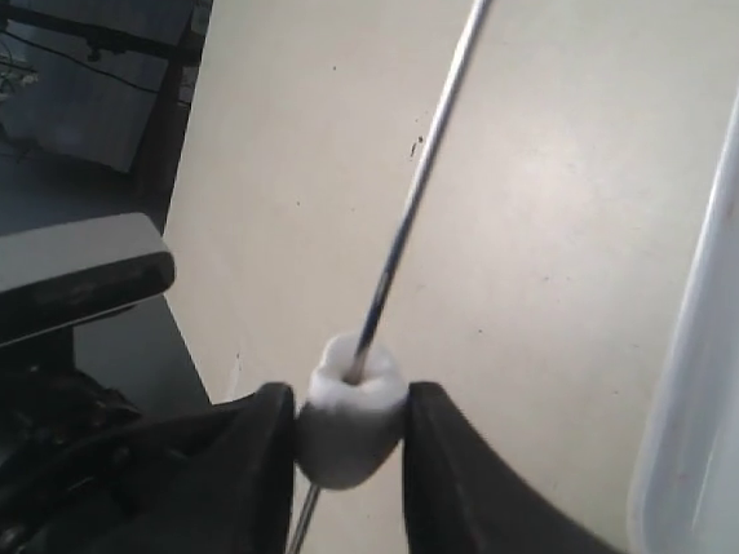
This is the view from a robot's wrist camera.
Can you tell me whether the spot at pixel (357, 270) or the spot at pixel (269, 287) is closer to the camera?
spot at pixel (357, 270)
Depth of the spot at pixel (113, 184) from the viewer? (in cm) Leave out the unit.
199.7
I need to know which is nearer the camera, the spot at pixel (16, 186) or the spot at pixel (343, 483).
spot at pixel (343, 483)
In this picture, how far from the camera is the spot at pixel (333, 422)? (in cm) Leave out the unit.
11.1
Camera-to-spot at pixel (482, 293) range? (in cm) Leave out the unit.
29.8
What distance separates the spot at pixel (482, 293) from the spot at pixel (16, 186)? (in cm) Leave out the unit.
203.7
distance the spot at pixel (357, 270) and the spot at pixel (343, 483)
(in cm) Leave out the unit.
29.3
